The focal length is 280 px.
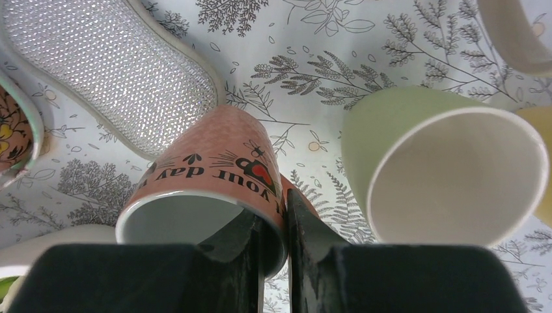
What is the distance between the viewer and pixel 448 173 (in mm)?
171

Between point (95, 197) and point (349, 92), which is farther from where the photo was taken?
point (95, 197)

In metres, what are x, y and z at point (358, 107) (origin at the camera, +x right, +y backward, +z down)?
(0.056, -0.197, -0.037)

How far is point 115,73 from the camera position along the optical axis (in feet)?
0.618

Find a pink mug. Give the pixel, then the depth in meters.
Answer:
(215,169), 0.112 meters

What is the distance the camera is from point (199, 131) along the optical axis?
141 mm

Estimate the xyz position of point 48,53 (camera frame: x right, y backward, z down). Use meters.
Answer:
(-0.152, -0.184, -0.070)

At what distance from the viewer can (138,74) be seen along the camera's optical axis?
18.9 cm

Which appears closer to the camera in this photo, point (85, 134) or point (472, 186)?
point (472, 186)

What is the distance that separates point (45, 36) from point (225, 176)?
0.555 ft

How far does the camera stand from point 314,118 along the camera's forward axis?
0.217 meters

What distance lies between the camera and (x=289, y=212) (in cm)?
11.2

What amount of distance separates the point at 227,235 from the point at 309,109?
14.8 centimetres

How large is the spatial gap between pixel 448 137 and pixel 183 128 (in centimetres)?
17.9

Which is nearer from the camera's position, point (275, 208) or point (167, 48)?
point (275, 208)

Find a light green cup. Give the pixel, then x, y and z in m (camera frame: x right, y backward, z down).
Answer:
(442, 169), at (0.103, -0.175, 0.006)

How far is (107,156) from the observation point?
229 mm

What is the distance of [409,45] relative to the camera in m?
0.197

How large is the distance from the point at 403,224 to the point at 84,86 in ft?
0.736
